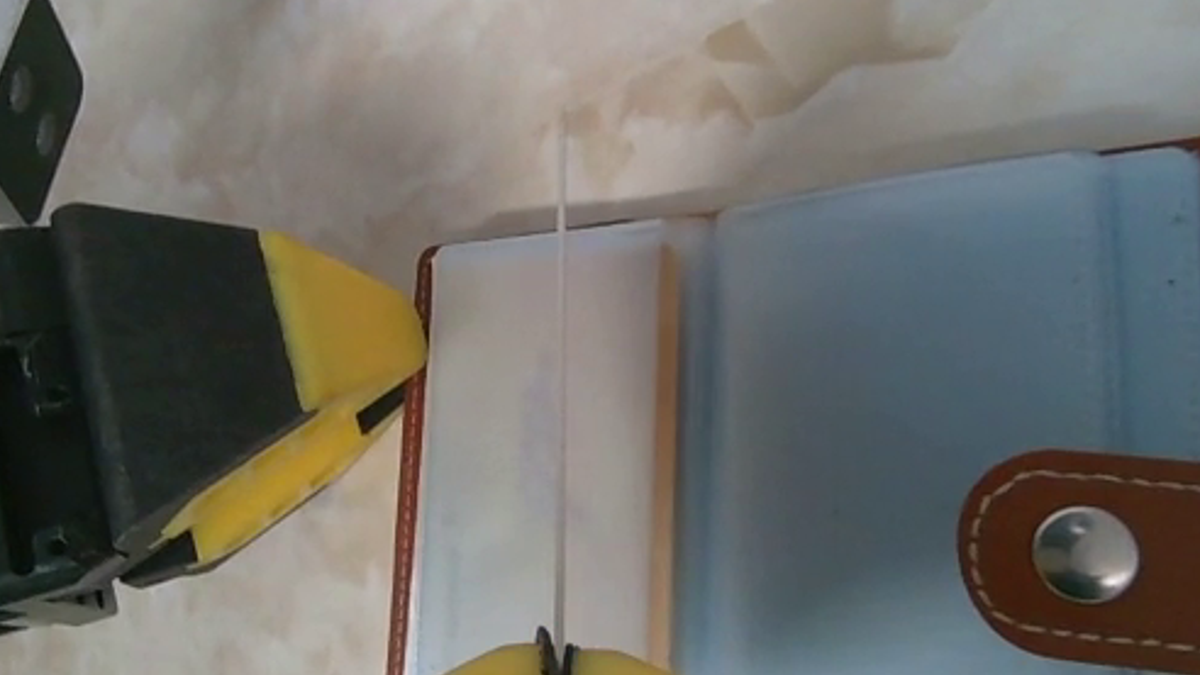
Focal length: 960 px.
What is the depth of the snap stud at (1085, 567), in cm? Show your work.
Physical span ≈ 1.1 cm
Edge pixels: (1085, 508), (1085, 603)
Span in the image = 603 - 508 = 95 px
Distance from the camera = focal length × physical span / span in the image = 960 × 1.1 / 95 = 11.1 cm
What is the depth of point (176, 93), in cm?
33.3
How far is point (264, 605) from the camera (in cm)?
26.3
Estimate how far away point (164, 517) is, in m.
0.161
